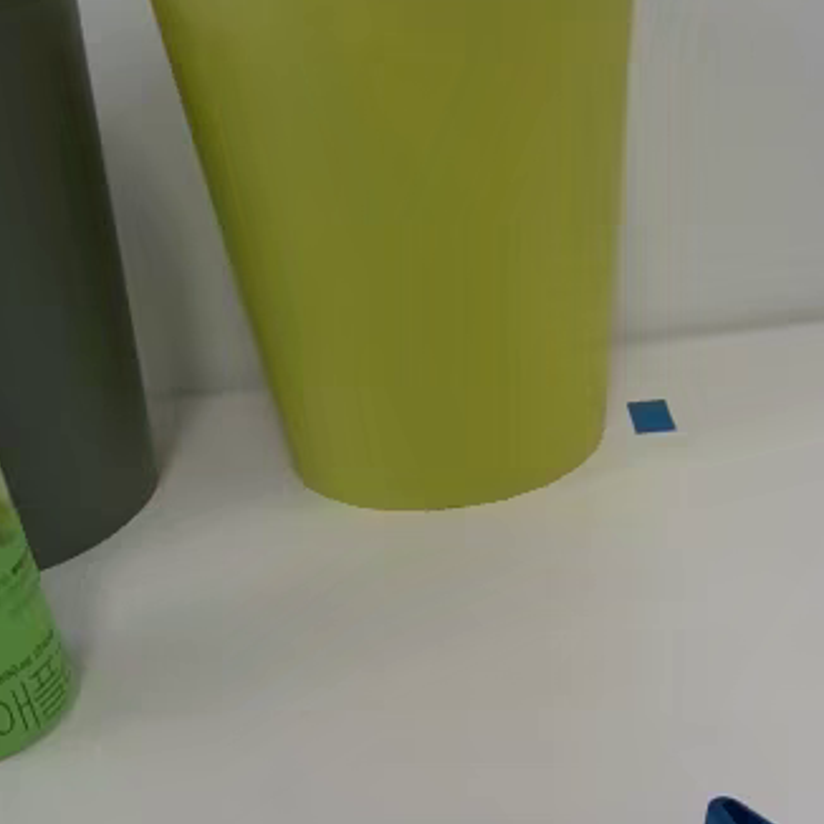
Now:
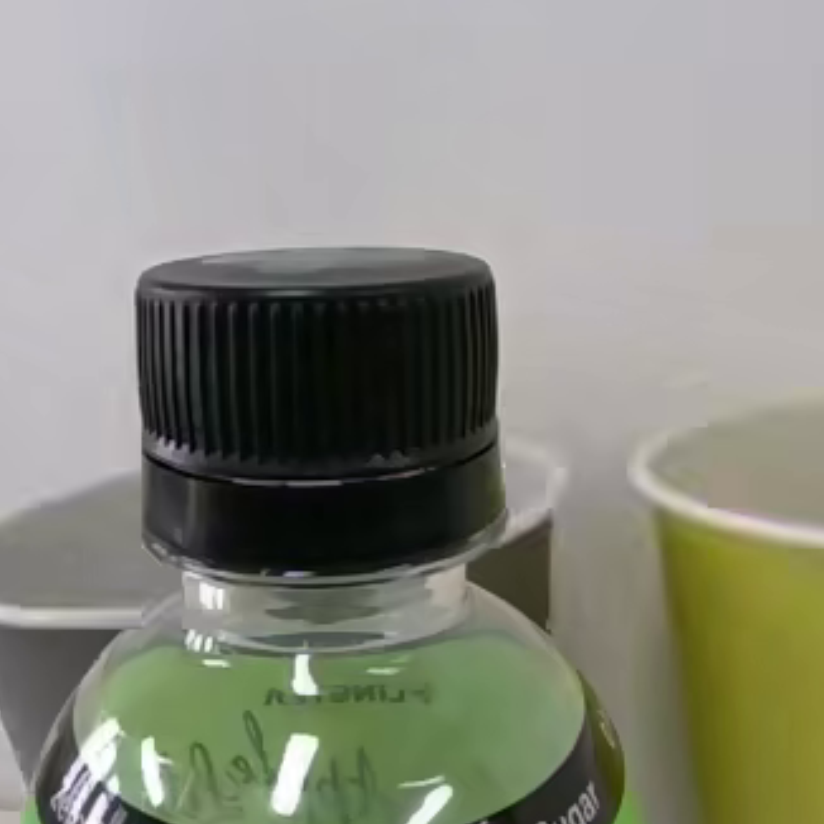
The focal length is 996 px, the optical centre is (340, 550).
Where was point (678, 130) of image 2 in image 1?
out of view
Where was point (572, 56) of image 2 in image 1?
out of view
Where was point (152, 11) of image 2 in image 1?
out of view
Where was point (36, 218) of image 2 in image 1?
out of view
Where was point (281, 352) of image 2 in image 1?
moved
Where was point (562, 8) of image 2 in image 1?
out of view
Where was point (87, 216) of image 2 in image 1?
out of view
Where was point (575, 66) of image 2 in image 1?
out of view
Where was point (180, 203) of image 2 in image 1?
out of view
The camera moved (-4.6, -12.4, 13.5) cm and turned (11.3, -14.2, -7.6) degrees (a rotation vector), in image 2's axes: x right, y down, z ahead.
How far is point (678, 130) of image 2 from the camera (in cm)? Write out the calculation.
Match in image 1: out of view, so can't triangulate
Estimated depth ≈ 35.9 cm
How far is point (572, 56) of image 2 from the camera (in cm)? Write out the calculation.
Match in image 1: out of view, so can't triangulate
Estimated depth ≈ 36.0 cm
